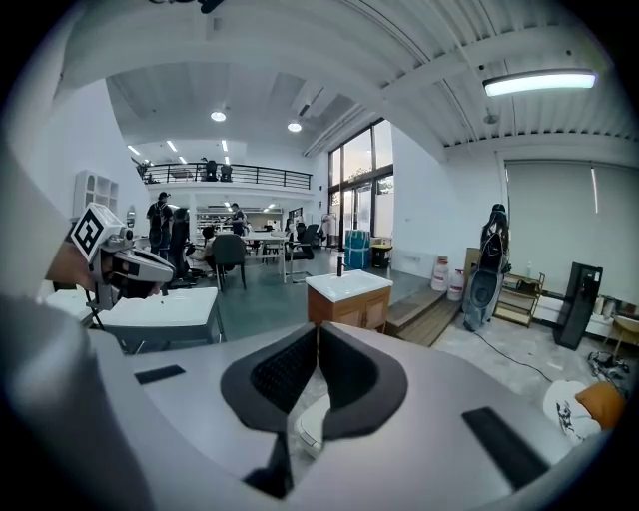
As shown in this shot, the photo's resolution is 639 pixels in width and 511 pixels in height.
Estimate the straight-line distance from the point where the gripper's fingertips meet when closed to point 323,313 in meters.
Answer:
0.97

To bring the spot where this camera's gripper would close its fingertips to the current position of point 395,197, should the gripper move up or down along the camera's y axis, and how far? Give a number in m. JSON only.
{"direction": "up", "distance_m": 1.377}

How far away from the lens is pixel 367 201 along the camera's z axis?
4.56 m

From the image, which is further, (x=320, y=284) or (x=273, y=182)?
(x=273, y=182)

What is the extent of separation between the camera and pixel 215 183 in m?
5.02

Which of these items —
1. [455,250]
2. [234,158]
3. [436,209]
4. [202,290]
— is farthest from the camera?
[234,158]

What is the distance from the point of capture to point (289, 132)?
5.21 metres

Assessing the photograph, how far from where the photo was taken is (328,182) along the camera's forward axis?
624.9 centimetres

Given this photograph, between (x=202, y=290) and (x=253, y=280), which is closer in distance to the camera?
(x=202, y=290)

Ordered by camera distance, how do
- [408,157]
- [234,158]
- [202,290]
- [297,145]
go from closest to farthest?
[202,290] → [408,157] → [234,158] → [297,145]

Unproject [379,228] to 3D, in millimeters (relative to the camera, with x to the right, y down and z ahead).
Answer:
(1716, -695, 4196)

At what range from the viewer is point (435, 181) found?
96.40 inches

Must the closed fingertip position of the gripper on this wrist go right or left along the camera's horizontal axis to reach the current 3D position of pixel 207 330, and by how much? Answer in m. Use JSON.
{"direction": "left", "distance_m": 0.516}

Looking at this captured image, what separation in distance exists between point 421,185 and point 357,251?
6.628 feet

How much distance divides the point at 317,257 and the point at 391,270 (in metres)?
2.12

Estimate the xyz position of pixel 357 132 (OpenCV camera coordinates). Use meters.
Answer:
(1.352, -4.331, 4.573)

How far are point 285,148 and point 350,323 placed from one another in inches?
280.22

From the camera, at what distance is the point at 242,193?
565.6cm

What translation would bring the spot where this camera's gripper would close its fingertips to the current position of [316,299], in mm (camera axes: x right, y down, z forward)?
(-26, 304, 994)

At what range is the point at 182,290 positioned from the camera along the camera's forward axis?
2.561 ft

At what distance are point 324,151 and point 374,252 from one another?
5.26 meters

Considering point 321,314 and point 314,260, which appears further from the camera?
point 314,260

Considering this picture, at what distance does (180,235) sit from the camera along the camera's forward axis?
138.3 centimetres

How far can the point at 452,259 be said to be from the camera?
2272mm

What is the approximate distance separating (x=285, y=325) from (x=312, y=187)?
657.5 centimetres

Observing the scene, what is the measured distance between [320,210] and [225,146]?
483.0cm

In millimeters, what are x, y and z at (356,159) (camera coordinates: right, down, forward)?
(1289, -3288, 4815)
